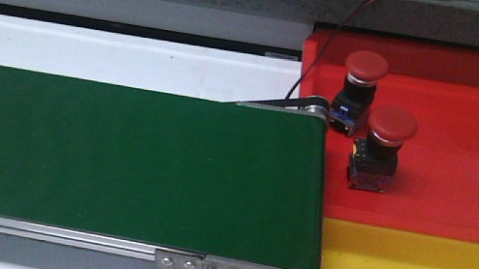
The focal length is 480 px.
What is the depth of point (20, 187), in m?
0.345
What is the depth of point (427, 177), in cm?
45.5
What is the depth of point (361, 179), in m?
0.429
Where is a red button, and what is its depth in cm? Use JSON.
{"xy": [367, 65], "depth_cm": 43.0}
